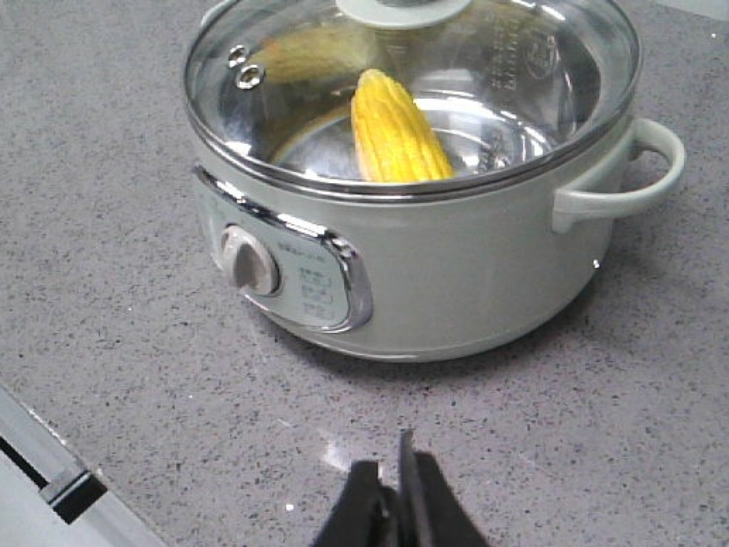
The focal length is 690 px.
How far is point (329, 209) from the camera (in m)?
0.311
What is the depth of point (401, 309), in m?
0.346
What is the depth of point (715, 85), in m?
0.576
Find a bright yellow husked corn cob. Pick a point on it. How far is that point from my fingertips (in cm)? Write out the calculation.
Where the fingertips would meet: pixel (399, 512), depth ≈ 11.7 cm
Bright yellow husked corn cob: pixel (396, 147), depth ≈ 39.6 cm
Ahead = object depth − fingertip depth = 39.6 − 11.7 = 27.9 cm
Right of the fingertips ≈ 0.6 cm
Down from the fingertips ≈ -13.2 cm
Distance = √(ahead² + right² + down²) = √(27.9² + 0.6² + (-13.2)²) = 30.9 cm
